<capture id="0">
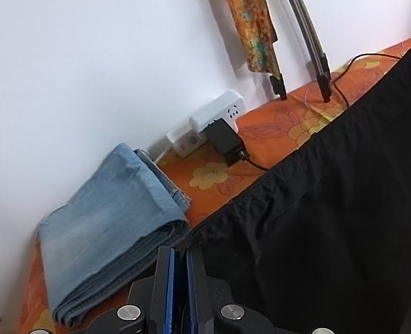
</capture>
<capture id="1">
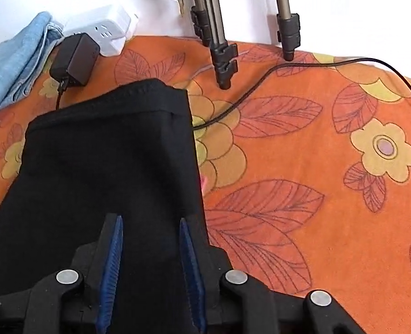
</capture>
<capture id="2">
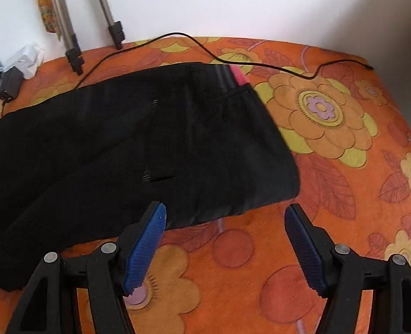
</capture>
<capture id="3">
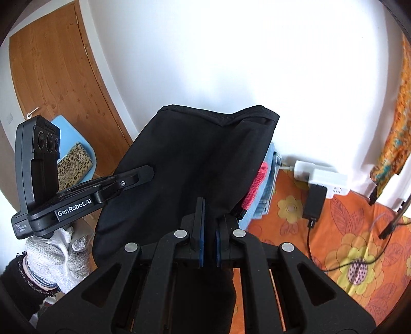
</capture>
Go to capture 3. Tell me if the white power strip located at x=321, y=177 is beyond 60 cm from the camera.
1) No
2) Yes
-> 1) No
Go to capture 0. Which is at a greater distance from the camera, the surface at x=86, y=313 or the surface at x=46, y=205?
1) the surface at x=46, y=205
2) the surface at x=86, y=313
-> 1) the surface at x=46, y=205
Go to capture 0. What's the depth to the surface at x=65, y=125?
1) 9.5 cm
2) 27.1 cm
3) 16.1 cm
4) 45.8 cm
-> 4) 45.8 cm
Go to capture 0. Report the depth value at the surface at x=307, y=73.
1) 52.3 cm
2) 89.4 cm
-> 1) 52.3 cm
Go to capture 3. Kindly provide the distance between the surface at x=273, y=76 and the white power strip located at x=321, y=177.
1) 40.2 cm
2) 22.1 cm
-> 2) 22.1 cm
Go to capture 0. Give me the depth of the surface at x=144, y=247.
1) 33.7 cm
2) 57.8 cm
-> 1) 33.7 cm
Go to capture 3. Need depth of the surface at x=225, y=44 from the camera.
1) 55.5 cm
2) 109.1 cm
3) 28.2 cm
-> 3) 28.2 cm
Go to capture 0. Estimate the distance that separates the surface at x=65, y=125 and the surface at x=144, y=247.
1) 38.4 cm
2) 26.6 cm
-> 2) 26.6 cm
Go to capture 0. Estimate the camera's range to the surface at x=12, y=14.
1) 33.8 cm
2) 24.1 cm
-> 1) 33.8 cm
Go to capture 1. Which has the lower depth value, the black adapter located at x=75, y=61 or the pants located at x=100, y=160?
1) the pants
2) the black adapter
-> 1) the pants
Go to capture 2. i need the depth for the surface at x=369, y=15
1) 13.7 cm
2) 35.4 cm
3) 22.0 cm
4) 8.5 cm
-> 3) 22.0 cm
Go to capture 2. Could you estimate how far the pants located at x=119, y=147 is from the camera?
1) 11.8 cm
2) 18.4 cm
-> 2) 18.4 cm
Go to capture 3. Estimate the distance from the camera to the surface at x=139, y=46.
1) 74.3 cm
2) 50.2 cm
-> 2) 50.2 cm
